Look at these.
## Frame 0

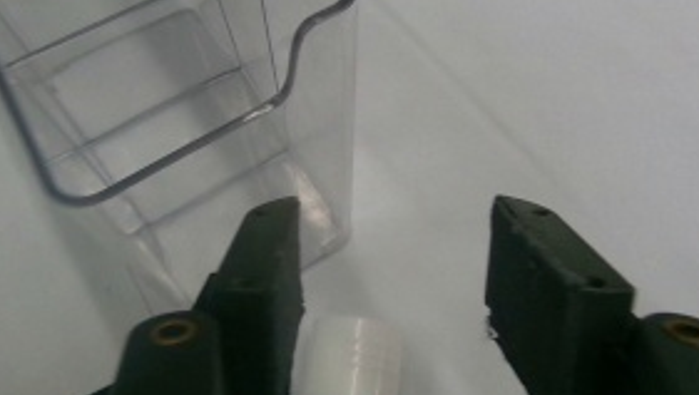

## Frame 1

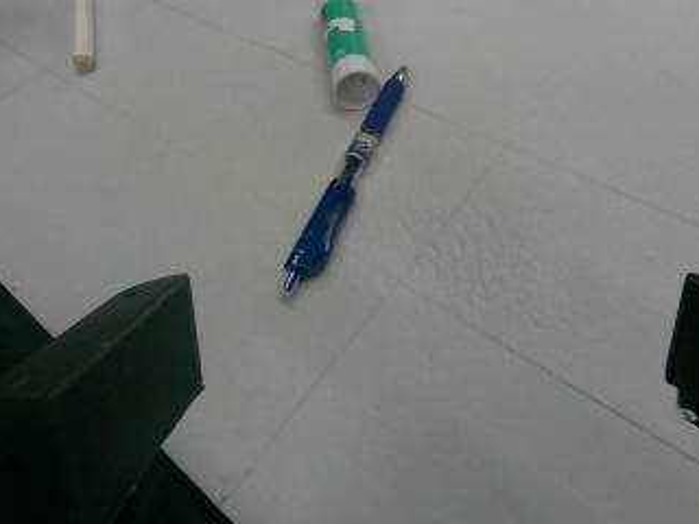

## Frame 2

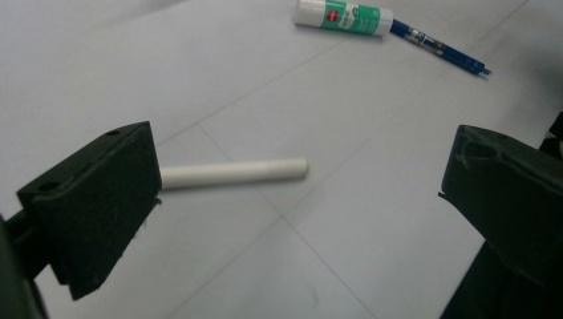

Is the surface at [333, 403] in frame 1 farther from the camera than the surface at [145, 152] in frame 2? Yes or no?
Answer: yes
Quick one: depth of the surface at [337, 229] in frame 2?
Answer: 7.4 inches
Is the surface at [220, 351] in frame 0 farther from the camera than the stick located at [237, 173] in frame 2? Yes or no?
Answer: no
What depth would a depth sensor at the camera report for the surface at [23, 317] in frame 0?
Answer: 6.6 inches
